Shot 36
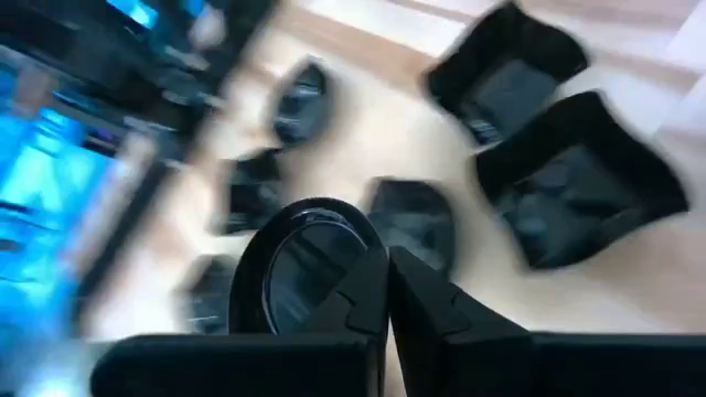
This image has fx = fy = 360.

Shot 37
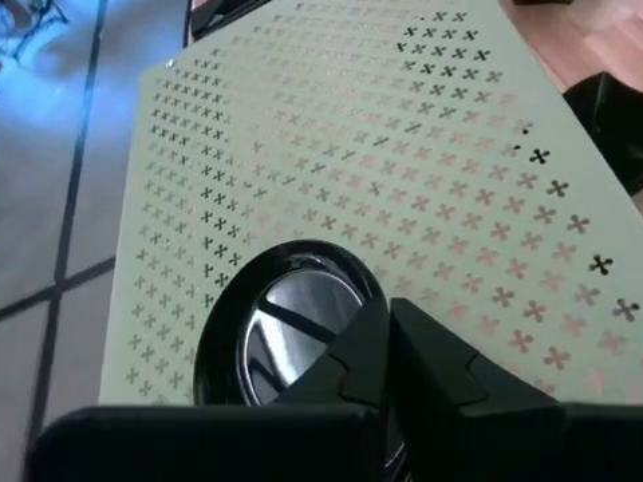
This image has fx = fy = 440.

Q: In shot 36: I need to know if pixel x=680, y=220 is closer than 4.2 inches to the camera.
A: no
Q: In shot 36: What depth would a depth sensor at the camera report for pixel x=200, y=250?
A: about 17.4 inches
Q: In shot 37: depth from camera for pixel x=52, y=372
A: about 70.5 inches
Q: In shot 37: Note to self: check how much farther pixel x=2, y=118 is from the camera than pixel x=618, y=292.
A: about 125.3 inches
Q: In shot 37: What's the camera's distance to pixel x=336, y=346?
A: about 3.1 inches
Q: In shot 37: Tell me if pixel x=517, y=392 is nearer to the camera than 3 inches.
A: yes
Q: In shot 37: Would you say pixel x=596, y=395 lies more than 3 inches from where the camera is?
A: yes
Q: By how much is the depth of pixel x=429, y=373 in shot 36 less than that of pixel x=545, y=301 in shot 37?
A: 2.7 inches
